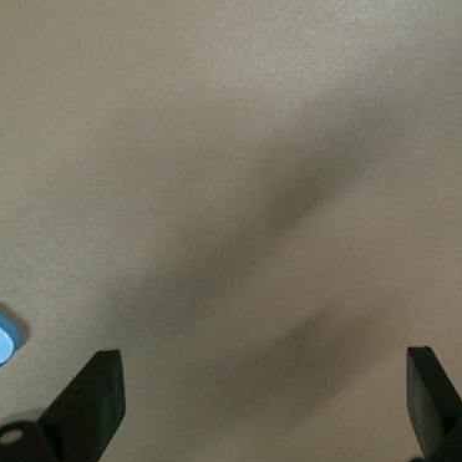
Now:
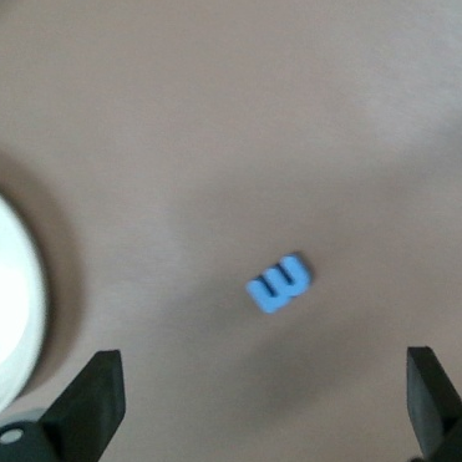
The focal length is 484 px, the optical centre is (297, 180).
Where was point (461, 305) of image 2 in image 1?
[218, 339]
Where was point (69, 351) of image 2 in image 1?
out of view
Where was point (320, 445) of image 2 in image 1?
out of view
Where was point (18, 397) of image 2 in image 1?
out of view
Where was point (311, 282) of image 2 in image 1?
[26, 340]
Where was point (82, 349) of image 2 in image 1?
out of view
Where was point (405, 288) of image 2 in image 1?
[145, 329]
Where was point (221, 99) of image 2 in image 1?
out of view
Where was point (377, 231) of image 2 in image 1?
[95, 264]
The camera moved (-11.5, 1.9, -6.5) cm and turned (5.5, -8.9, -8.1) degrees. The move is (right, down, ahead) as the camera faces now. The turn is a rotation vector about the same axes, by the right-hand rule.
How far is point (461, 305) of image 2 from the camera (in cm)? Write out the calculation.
In image 1: (218, 339)
Lens distortion: small
Without the rotation = (218, 339) rotated by (-5.5, 8.9, 8.1) degrees = (267, 381)
Disparity in x = 267 − 461 = -194 px
Pixels from centre = 267 − 297 = -30 px
Depth = (focal length × move right − pixels from centre × move ahead) / disparity = (484 × (-11.5) − (-30) × (-6.5)) / (-194) = (-5566 − 195) / (-194) = -5761 / (-194) = 29.7 cm
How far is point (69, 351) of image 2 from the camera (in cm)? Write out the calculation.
In image 1: out of view, so can't triangulate
Depth ≈ 33.8 cm
